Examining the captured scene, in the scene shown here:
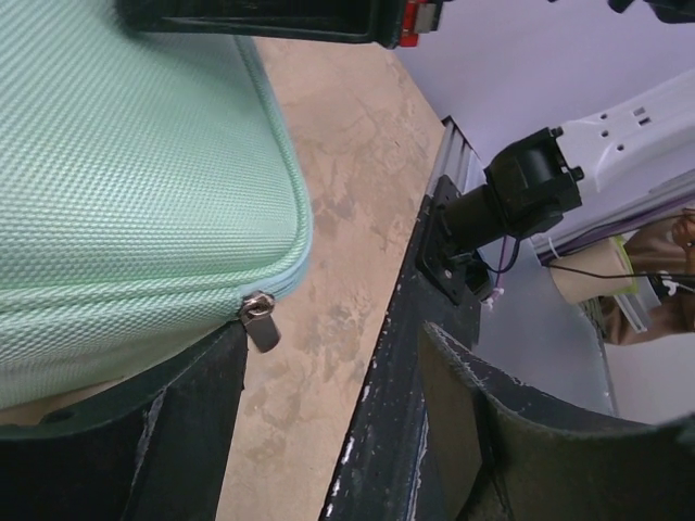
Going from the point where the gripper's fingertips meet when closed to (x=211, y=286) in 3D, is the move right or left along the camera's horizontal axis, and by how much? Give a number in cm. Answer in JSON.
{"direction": "left", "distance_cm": 3.6}

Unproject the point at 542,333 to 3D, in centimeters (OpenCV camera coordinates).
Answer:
(27.5, 10.2, 61.7)

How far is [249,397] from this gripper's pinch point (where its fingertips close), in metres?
0.102

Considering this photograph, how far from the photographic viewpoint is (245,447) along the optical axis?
0.696 ft

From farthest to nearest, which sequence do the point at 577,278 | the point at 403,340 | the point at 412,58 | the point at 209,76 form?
the point at 577,278 > the point at 412,58 > the point at 403,340 > the point at 209,76

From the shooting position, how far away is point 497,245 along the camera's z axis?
1.974 ft

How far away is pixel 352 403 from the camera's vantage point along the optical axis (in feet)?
0.924

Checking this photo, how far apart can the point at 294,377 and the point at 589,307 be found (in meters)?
0.875

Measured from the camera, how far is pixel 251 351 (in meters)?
0.238

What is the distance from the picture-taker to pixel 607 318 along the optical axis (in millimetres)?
1430

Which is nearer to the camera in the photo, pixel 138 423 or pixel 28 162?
pixel 138 423

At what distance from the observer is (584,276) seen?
2.466 ft

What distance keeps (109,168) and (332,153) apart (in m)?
0.293

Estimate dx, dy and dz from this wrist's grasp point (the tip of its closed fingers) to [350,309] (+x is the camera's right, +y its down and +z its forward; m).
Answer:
(0.005, 0.010, 0.171)

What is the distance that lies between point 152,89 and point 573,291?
2.628ft

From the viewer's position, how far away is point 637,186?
673mm

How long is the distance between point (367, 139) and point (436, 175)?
0.142m

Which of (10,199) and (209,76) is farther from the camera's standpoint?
(209,76)

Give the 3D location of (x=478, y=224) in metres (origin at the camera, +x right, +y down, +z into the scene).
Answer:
(0.133, -0.043, 0.455)

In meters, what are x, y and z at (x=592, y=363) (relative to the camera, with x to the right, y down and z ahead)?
(0.435, 0.181, 0.767)

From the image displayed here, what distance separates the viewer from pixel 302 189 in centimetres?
17.5

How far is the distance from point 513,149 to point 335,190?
18.6 centimetres

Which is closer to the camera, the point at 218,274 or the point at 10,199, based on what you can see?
the point at 10,199

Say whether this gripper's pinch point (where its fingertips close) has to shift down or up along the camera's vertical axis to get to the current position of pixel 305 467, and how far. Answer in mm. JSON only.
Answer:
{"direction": "down", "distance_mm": 89}

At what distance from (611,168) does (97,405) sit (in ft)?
1.384

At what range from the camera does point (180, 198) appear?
128 millimetres

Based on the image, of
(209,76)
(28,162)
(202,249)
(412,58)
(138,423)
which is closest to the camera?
(138,423)
